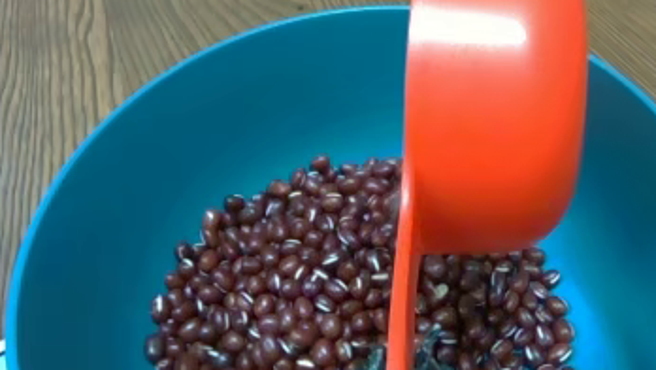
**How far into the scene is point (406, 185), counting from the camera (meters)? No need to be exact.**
0.10 m.

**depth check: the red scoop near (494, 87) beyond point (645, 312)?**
No.

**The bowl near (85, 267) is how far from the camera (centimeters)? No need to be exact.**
17 cm.

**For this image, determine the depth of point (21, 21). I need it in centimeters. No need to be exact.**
42 cm.

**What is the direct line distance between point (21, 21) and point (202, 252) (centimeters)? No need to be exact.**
29 cm.

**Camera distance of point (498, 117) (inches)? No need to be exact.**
4 in.

